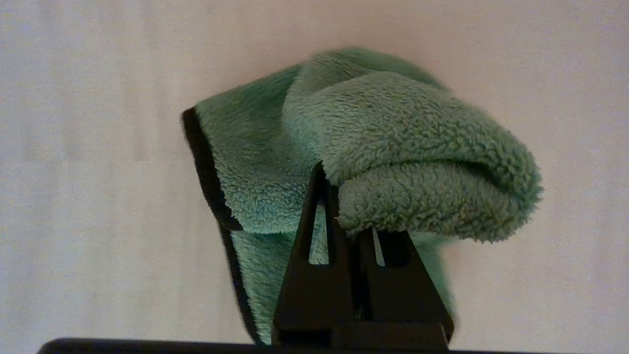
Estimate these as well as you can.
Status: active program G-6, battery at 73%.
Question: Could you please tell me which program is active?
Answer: The active program is G-6.

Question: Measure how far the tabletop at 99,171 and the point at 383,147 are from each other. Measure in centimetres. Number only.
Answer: 14.2

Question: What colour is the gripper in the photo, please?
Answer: The gripper is black.

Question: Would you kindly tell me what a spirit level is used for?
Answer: A spirit level is used to check whether a surface is perfectly horizontal or vertical.

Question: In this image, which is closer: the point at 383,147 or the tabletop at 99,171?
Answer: point at 383,147

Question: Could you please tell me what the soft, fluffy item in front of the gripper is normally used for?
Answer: A cloth like this is normally used for wiping, drying or dusting surfaces.

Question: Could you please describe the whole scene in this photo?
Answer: A fluffy green cloth with a dark edge lies folded over itself on a pale surface. The black jaws of a gripper reach in from the bottom of the view and meet the cloth near its middle.

